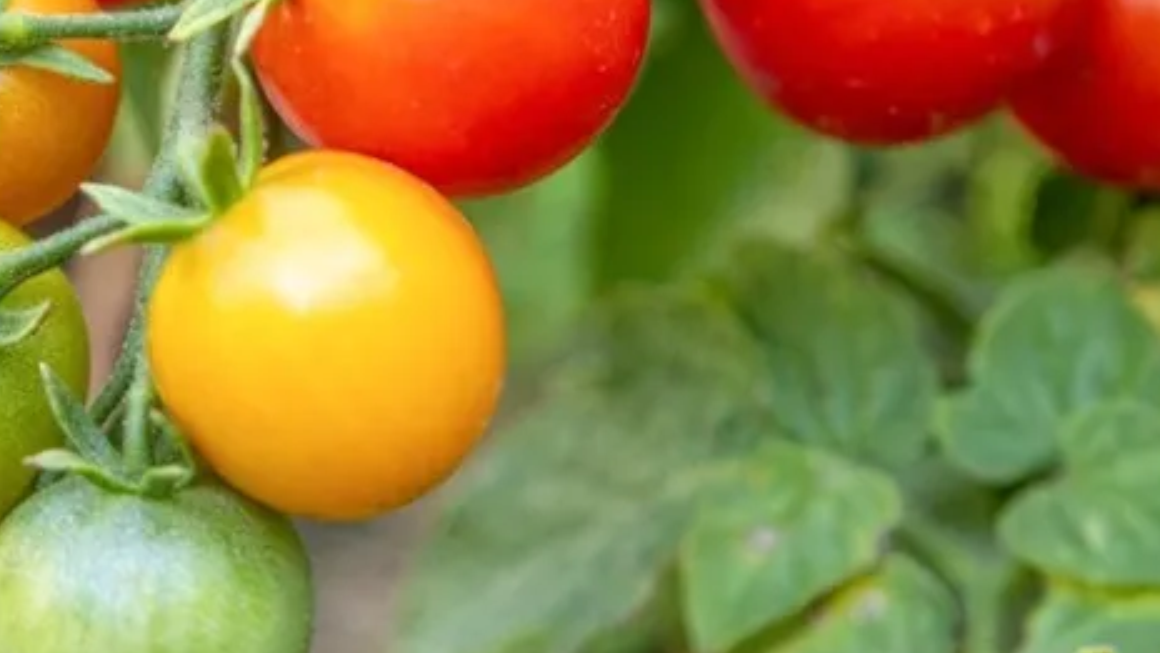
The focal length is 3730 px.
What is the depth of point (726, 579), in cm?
32.5
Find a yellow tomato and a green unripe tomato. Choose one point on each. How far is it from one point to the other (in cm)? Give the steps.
Yellow tomato: pixel (331, 336), depth ≈ 24.4 cm
Green unripe tomato: pixel (138, 629), depth ≈ 24.4 cm
Difference across the image ≈ 2.3 cm
Depth difference = 24.4 - 24.4 = 0.0 cm
Total distance = sqrt(difference across the image^2 + depth difference^2) = sqrt(2.3^2 + 0.0^2) = 2.3 cm
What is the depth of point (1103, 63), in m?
0.33
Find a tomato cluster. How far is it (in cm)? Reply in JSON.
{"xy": [351, 56], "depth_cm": 26.3}
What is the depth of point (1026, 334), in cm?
33.4
